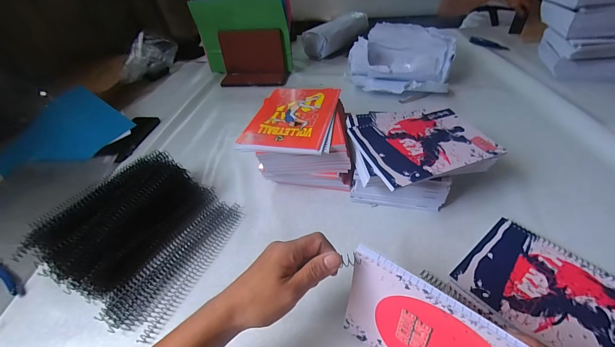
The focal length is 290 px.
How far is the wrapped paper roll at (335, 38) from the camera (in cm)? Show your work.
Edges: (303, 48), (368, 20)
Physical size ~ 24.6 cm
Size in pixels = sqrt((368 - 303)**2 + (48 - 20)**2) = 71 px
Depth = focal length * physical size / size in pixels = 290 * 24.6 / 71 = 100.5 cm
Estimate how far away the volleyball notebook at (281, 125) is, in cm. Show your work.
Edges: (237, 147), (340, 90)
Physical size ~ 21.4 cm
Size in pixels = sqrt((340 - 237)**2 + (147 - 90)**2) = 118 px
Depth = focal length * physical size / size in pixels = 290 * 21.4 / 118 = 52.6 cm
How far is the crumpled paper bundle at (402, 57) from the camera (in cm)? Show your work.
Edges: (348, 52), (452, 61)
Physical size ~ 28.7 cm
Size in pixels = sqrt((452 - 348)**2 + (61 - 52)**2) = 104 px
Depth = focal length * physical size / size in pixels = 290 * 28.7 / 104 = 80.0 cm
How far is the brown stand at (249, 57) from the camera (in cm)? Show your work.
Edges: (222, 57), (284, 57)
Physical size ~ 18.6 cm
Size in pixels = 284 - 222 = 62 px
Depth = focal length * physical size / size in pixels = 290 * 18.6 / 62 = 87.0 cm
